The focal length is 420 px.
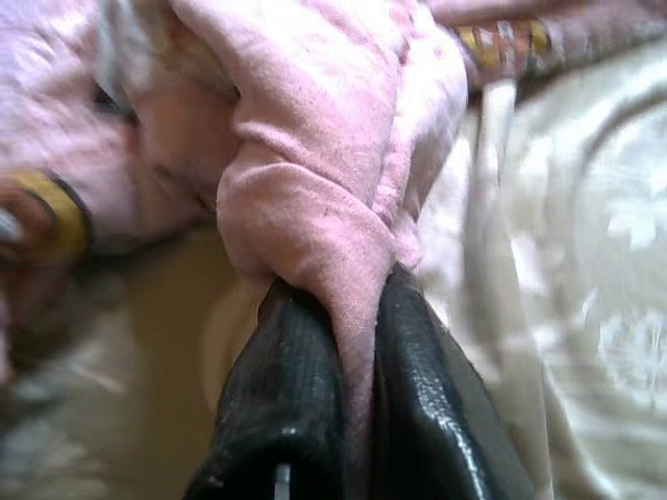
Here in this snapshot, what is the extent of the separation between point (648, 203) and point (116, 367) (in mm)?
365

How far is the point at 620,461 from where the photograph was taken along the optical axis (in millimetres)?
219

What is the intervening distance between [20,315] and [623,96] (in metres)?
0.45

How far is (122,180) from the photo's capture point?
22.5 cm

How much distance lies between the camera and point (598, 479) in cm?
21.6

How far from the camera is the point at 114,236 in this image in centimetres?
23.5

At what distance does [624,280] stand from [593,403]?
0.09 meters

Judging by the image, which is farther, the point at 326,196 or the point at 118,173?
the point at 118,173

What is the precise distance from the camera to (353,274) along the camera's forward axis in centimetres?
6.4

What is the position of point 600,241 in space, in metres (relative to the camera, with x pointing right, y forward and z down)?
(0.183, 0.277, -0.004)

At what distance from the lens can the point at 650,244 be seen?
0.28 m

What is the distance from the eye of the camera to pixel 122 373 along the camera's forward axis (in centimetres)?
23.9

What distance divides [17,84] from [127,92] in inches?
5.49

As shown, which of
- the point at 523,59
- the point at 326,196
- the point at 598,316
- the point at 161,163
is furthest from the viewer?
the point at 523,59

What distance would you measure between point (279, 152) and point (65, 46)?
1.099 ft

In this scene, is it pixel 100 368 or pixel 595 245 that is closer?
pixel 100 368

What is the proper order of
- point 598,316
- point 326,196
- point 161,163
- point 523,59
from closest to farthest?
point 326,196 < point 161,163 < point 598,316 < point 523,59

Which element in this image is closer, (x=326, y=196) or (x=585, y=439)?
(x=326, y=196)

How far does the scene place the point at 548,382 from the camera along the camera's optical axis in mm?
233

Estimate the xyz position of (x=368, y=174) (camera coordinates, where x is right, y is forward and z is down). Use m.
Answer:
(0.008, 0.083, -0.014)

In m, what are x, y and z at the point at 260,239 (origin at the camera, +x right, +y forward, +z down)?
(-0.012, 0.074, -0.001)

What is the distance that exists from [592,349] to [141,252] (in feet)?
0.92

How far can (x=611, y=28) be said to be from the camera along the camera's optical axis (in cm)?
34.4
